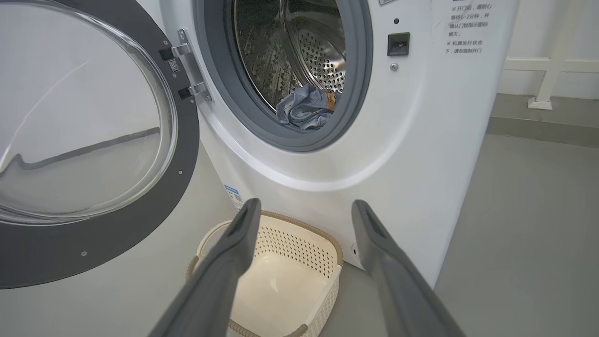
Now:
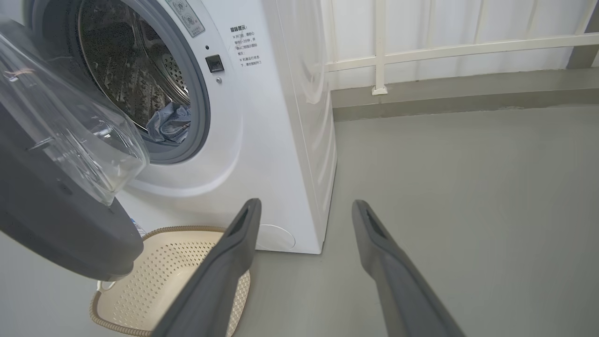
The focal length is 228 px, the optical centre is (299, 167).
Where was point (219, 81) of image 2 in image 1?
[394, 68]
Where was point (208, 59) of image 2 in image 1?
[391, 37]
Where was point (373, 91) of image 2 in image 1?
[531, 104]
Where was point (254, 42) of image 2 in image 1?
[485, 20]
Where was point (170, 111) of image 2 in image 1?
[305, 94]
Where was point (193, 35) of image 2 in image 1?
[382, 3]
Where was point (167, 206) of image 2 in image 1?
[275, 189]
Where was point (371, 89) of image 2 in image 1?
[527, 99]
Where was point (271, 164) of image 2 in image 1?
[423, 184]
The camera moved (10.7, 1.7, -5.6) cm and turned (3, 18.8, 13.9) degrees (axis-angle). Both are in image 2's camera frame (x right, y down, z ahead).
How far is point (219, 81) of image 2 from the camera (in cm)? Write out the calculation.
Match in image 1: (394, 68)
Lens distortion: small
With the camera's turn undone = (394, 68) rotated by (-3, -18.8, -13.9) degrees = (291, 78)
Parallax in x = 291 - 219 = 72 px
Pixels from centre = 291 - 299 = -8 px
Depth = (focal length * move right - pixels from centre * move ahead) / parallax = (228 * 10.7 - (-8) * (-5.6)) / 72 = (2439.6 - 44.8) / 72 = 2394.8 / 72 = 33.3 cm
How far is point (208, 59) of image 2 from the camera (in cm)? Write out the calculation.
Match in image 1: (391, 37)
Lens distortion: small
With the camera's turn undone = (391, 37) rotated by (-3, -18.8, -13.9) degrees = (282, 50)
Parallax in x = 282 - 208 = 74 px
Pixels from centre = 282 - 299 = -17 px
Depth = (focal length * move right - pixels from centre * move ahead) / parallax = (228 * 10.7 - (-17) * (-5.6)) / 74 = (2439.6 - 95.2) / 74 = 2344.4 / 74 = 31.7 cm
